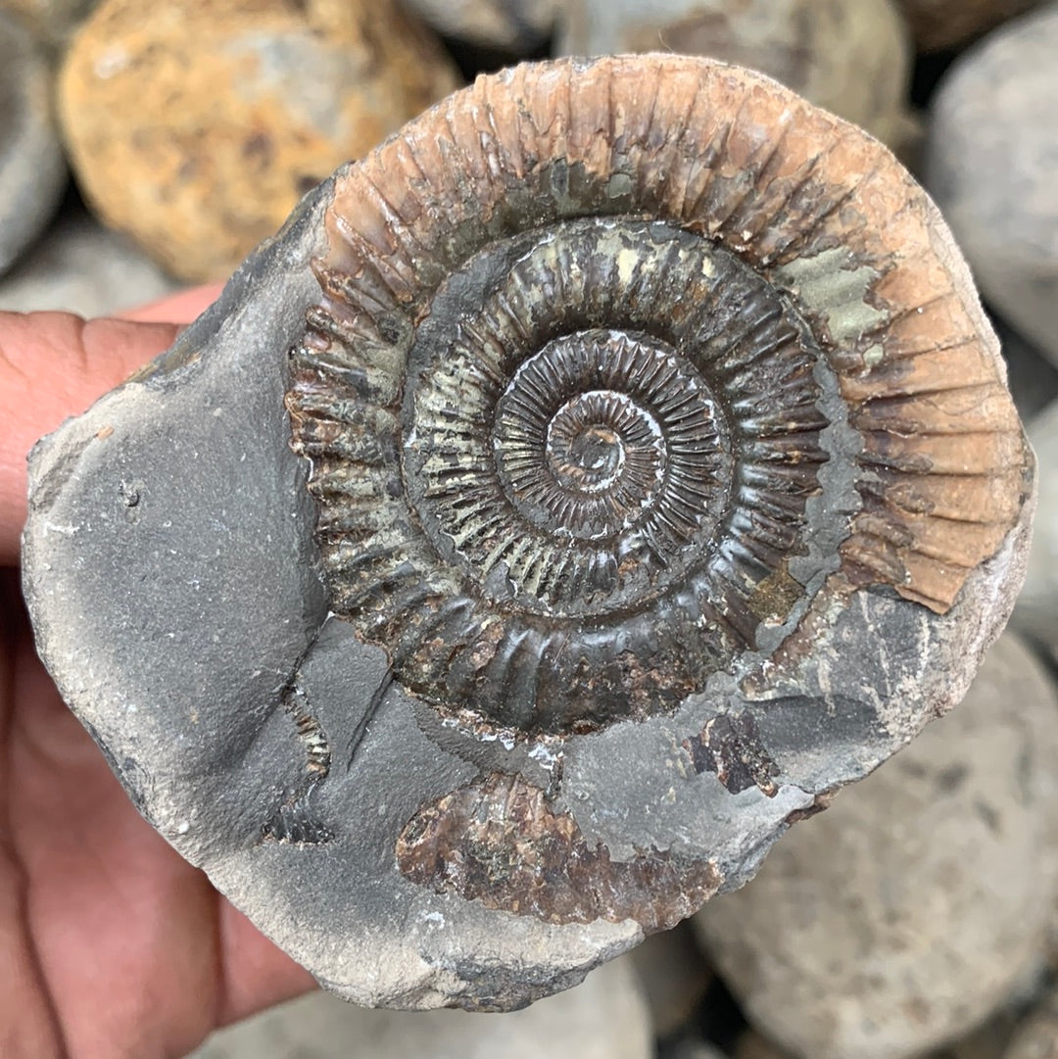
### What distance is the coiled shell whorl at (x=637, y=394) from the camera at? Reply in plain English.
Along the camera's viewing axis, the coiled shell whorl at (x=637, y=394) is 0.129m out.

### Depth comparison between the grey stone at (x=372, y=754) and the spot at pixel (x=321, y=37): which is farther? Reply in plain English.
In terms of distance to the camera, between the grey stone at (x=372, y=754) and the spot at pixel (x=321, y=37) the larger belongs to the spot at pixel (x=321, y=37).

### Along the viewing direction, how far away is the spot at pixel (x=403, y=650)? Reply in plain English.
Along the camera's viewing axis, the spot at pixel (x=403, y=650) is 0.135m out.

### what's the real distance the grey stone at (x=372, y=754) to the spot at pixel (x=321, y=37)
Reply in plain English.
distance from the grey stone at (x=372, y=754) to the spot at pixel (x=321, y=37) is roughly 0.094m

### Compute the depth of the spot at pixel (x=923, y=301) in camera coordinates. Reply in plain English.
In this image, the depth of the spot at pixel (x=923, y=301) is roughly 0.124m.

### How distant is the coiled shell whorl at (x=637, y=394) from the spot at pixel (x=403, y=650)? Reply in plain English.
Straight-line distance, the spot at pixel (x=403, y=650) to the coiled shell whorl at (x=637, y=394): 0.029m.

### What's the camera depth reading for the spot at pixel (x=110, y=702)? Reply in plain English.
The picture puts the spot at pixel (x=110, y=702) at a depth of 0.131m.

